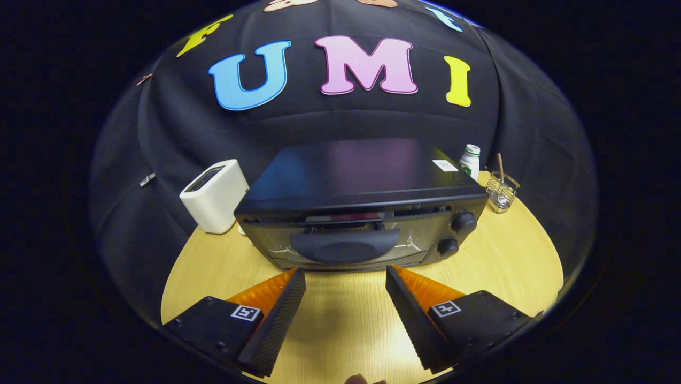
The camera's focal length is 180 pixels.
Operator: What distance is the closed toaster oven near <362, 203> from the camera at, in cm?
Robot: 17.8 cm
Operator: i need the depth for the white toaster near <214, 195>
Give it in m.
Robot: 0.369 m
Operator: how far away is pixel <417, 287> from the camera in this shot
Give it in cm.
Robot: 9.5 cm
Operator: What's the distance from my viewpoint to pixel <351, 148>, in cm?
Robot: 31.2 cm
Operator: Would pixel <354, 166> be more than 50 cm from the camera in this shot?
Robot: No
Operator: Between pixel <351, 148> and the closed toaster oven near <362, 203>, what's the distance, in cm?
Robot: 17.1 cm
